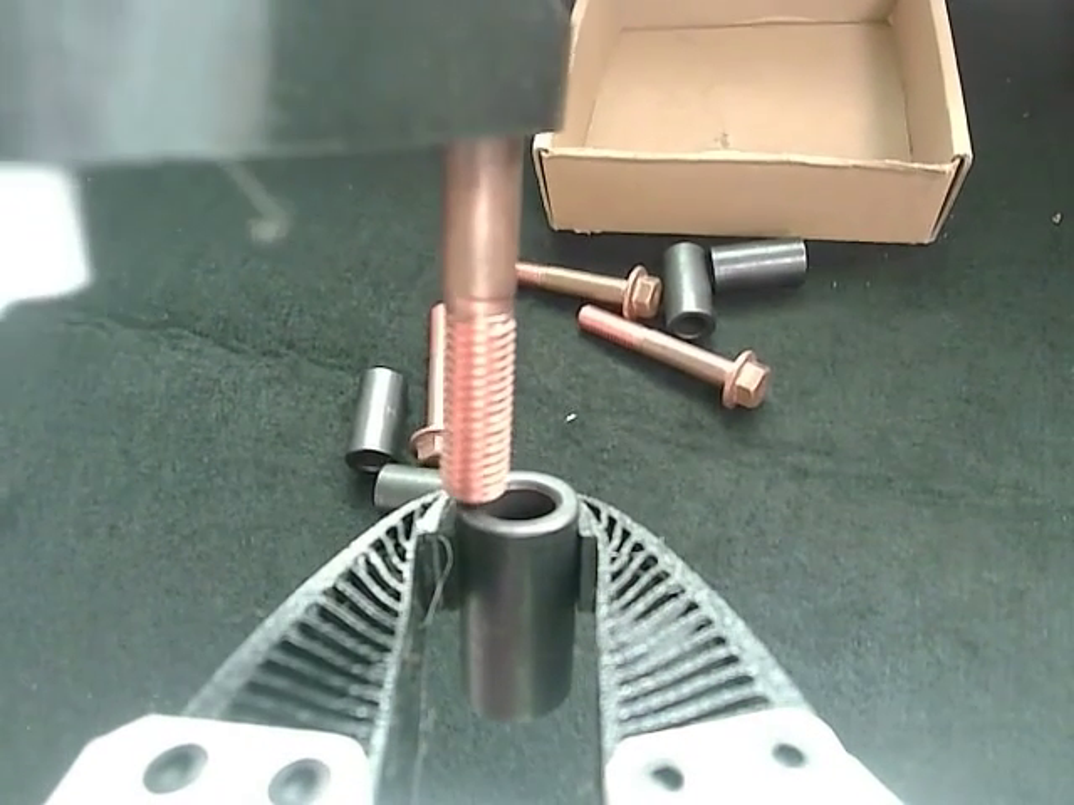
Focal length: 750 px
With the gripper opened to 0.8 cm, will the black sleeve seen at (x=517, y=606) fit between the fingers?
Nope
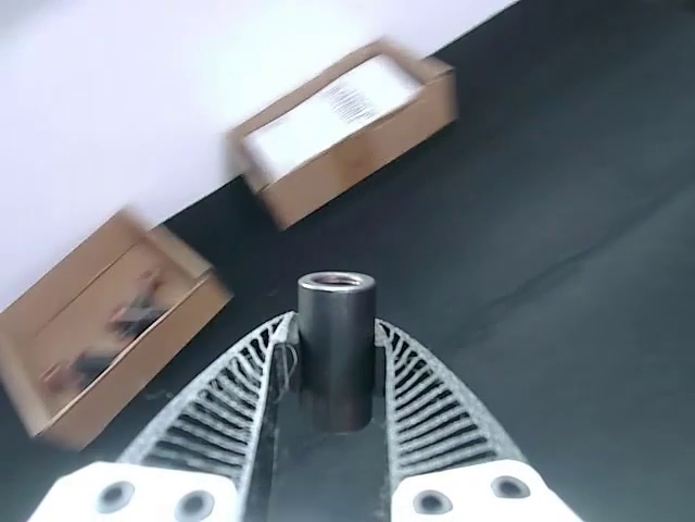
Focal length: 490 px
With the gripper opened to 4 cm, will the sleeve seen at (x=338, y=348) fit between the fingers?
Yep
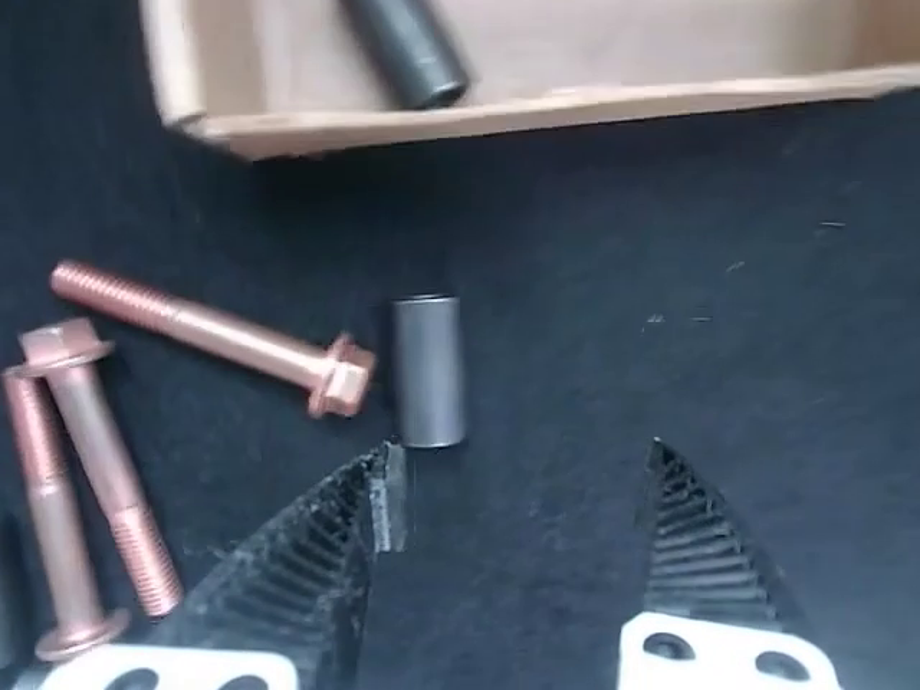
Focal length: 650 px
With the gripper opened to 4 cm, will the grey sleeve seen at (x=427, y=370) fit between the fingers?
Yep
